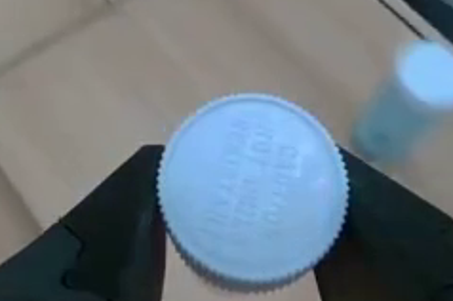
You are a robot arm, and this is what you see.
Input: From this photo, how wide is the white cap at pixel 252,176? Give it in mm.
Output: 25 millimeters
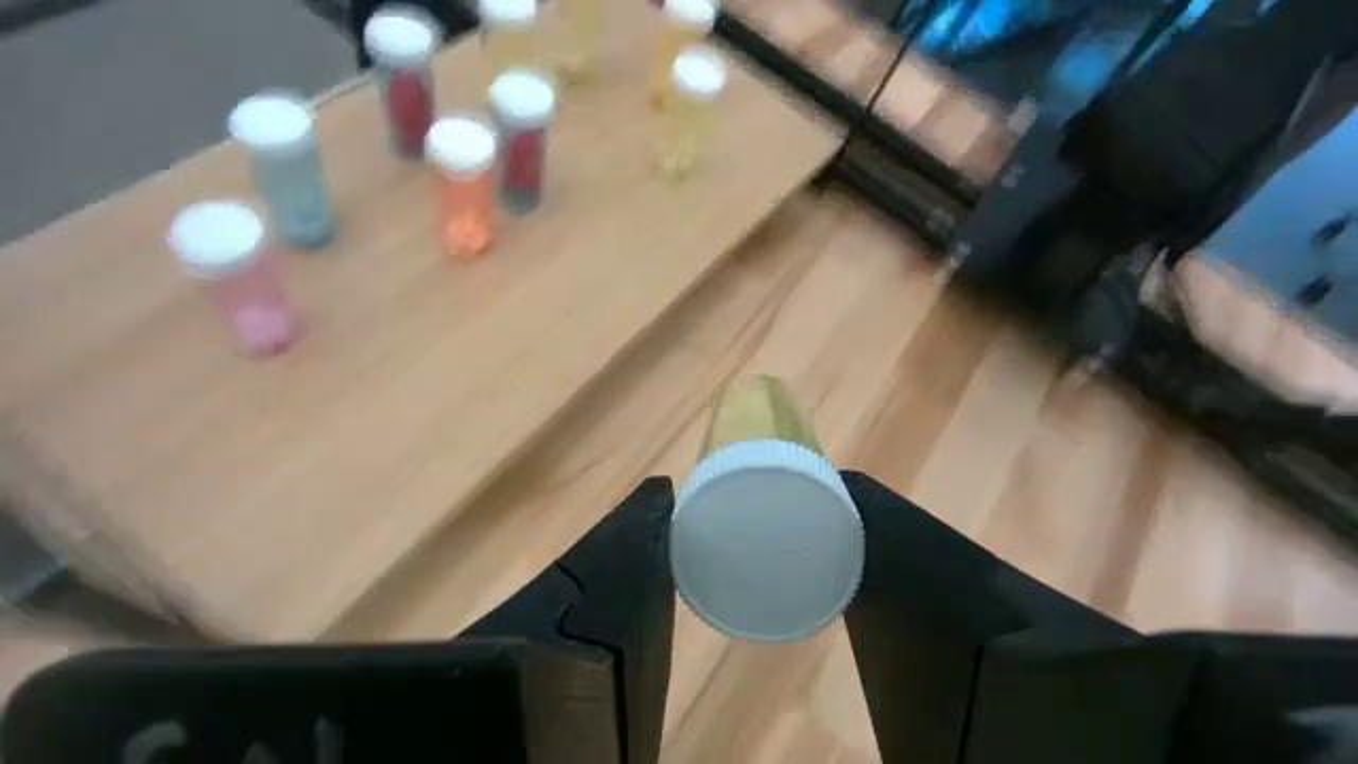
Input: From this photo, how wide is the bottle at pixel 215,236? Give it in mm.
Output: 27 millimeters
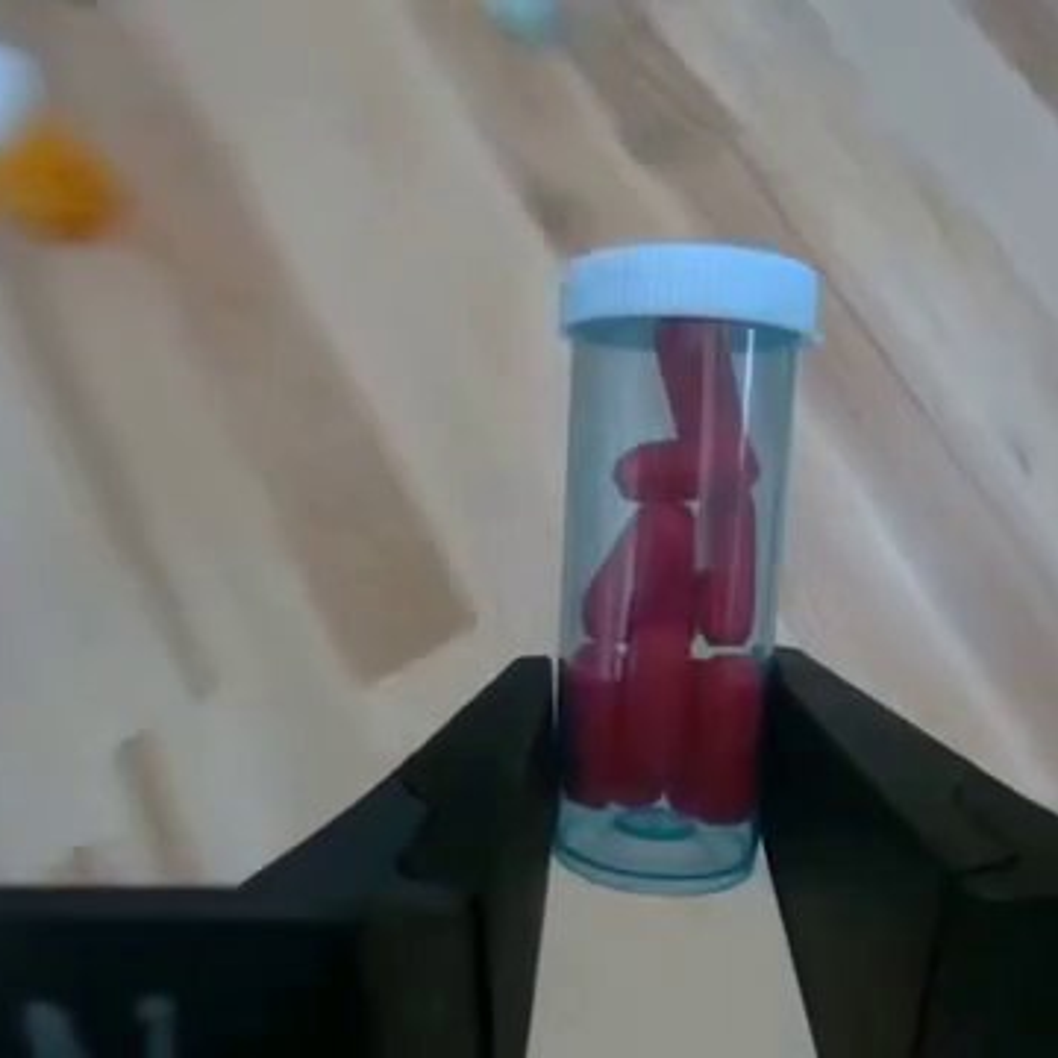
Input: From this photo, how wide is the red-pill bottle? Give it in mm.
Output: 21 millimeters
